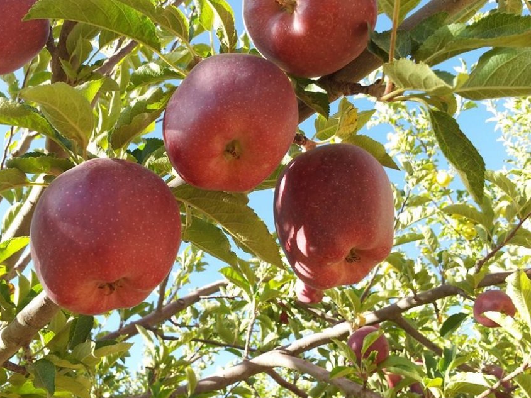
the thin twig at pixel (287, 385)–the thick branch at pixel (165, 312) distance: 19.3 centimeters
measured depth of the ripe red apple at pixel (104, 235): 45.1 centimeters
the dark green leaf at pixel (459, 152)-to-thick branch at pixel (165, 312) depth gap: 58.1 centimeters
the thin twig at pixel (287, 385) depth estimate: 92.8 centimeters
